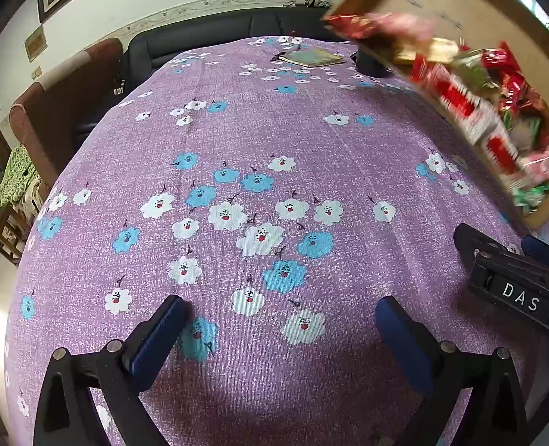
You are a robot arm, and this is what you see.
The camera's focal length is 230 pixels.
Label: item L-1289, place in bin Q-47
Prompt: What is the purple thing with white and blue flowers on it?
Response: It is a cloth with a floral pattern, spread over the table.

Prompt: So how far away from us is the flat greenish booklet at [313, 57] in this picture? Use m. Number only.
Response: 0.350

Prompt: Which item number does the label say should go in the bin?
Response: L-1289

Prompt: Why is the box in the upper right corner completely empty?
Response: It isn't empty; it holds a bunch of colorful wrapped packets.

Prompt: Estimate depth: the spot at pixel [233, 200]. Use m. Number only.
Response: 0.153

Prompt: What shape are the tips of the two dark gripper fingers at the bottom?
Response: Rounded

